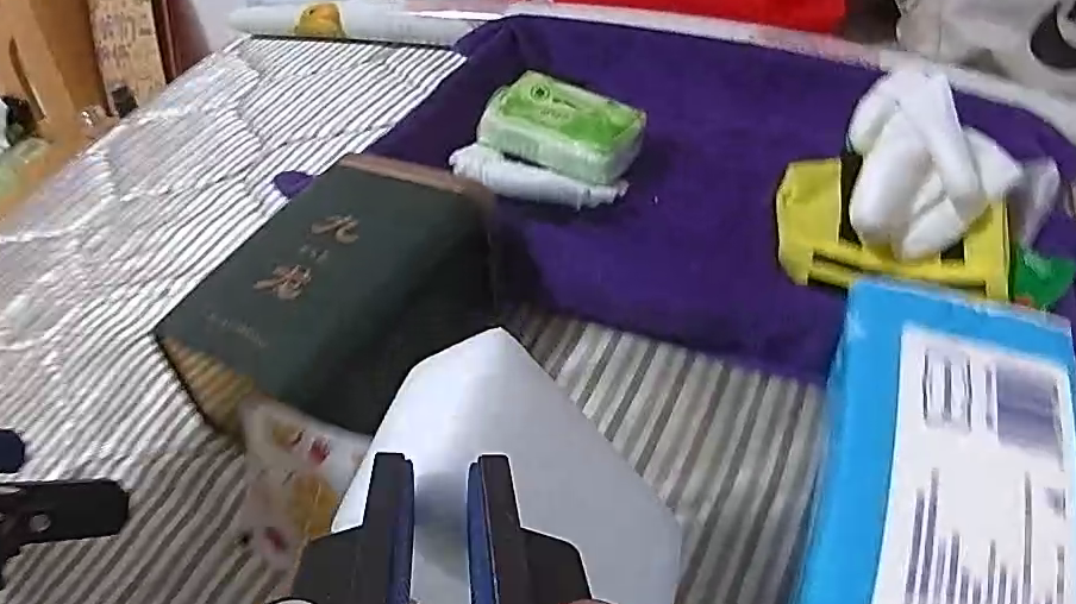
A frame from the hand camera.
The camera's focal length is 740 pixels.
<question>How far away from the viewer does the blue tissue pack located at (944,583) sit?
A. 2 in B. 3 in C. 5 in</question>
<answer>C</answer>
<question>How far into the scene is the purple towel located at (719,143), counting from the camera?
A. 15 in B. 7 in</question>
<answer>A</answer>
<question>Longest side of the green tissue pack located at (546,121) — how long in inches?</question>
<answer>3 in.</answer>
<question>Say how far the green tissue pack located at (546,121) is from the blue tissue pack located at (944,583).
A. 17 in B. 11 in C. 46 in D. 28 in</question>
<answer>B</answer>
